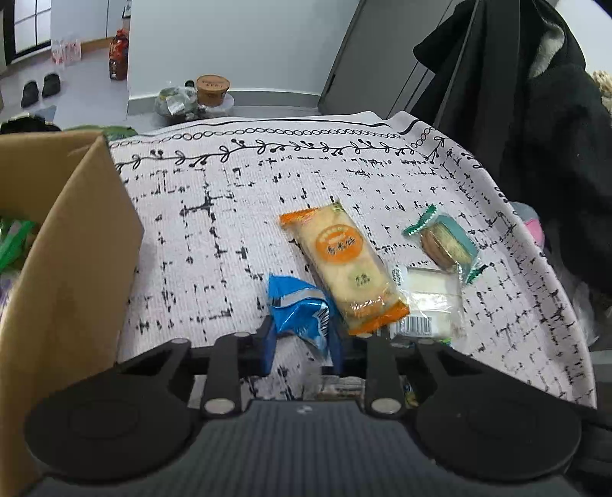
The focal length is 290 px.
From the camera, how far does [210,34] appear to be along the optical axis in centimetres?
82.4

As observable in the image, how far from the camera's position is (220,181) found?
0.223m

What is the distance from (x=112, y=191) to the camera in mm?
113

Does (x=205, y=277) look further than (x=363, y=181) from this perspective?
No

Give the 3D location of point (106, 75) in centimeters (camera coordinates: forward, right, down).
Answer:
(105.8, -109.7, -100.2)

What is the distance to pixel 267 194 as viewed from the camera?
0.760 ft

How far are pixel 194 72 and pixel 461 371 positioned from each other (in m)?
1.282

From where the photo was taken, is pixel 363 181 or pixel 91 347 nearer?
pixel 91 347

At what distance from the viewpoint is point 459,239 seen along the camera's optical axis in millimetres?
232

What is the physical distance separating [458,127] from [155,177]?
398mm

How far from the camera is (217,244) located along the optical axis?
194 millimetres

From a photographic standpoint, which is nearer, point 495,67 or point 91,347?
point 91,347

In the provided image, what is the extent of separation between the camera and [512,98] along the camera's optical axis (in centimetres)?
21.9

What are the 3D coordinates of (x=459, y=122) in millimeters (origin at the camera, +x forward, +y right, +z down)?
(340, 231, -194)

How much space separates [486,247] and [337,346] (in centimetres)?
24.4

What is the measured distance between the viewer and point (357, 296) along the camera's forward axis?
0.162m

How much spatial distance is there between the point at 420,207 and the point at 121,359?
0.290 meters
